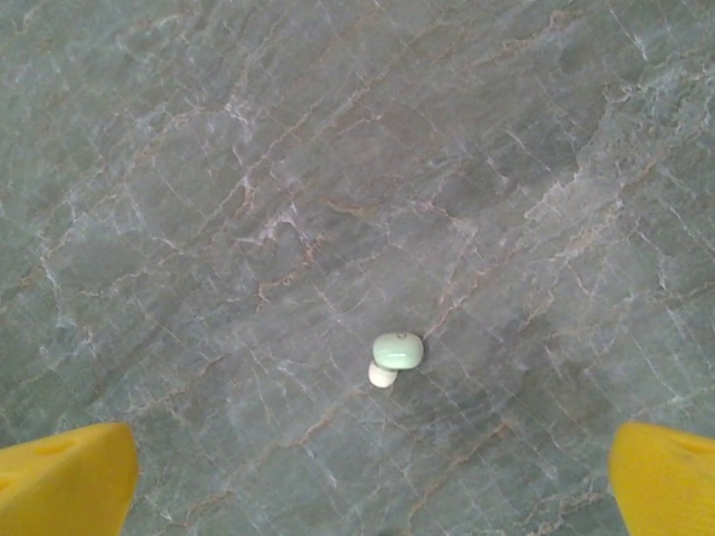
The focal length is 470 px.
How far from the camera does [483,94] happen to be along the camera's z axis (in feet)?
0.696

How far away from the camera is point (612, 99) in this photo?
194mm

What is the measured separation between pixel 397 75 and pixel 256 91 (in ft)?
0.254

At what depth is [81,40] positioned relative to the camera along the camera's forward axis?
0.300 meters

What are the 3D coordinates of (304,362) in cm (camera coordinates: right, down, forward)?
(-2.4, 4.4, 22.1)

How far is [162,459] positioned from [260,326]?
8.5cm

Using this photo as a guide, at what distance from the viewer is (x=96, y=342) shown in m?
0.262

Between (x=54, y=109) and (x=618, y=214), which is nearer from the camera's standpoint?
(x=618, y=214)

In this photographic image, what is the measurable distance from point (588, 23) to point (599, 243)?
0.098 meters

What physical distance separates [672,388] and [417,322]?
0.101m

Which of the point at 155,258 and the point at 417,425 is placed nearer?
the point at 417,425

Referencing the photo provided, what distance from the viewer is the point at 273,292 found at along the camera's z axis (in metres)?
0.232

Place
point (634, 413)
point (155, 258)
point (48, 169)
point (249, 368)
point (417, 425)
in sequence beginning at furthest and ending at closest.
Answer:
point (48, 169) → point (155, 258) → point (249, 368) → point (417, 425) → point (634, 413)

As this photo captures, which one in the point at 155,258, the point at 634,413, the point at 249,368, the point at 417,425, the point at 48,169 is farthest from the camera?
the point at 48,169

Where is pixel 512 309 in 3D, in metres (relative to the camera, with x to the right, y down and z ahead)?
(0.065, 0.017, 0.195)

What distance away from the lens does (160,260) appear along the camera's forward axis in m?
0.256

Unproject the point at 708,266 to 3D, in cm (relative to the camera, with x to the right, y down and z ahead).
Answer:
(13.4, -0.1, 17.5)

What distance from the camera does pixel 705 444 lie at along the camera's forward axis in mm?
78

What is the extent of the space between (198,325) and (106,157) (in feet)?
0.395

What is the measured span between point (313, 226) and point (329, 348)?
0.193 ft

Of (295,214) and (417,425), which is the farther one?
(295,214)

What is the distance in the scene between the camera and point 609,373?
0.592 feet

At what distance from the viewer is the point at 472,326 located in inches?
7.85
